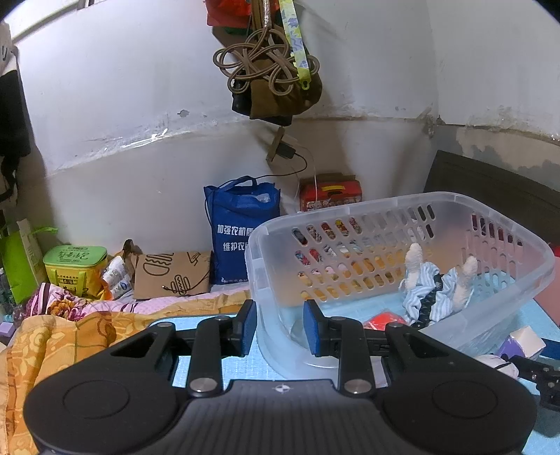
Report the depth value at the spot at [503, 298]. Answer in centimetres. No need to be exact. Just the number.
13
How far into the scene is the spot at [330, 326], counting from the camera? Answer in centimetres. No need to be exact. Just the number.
10
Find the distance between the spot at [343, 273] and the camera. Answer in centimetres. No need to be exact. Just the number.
29
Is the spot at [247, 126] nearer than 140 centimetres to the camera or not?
yes
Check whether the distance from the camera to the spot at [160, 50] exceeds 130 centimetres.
no
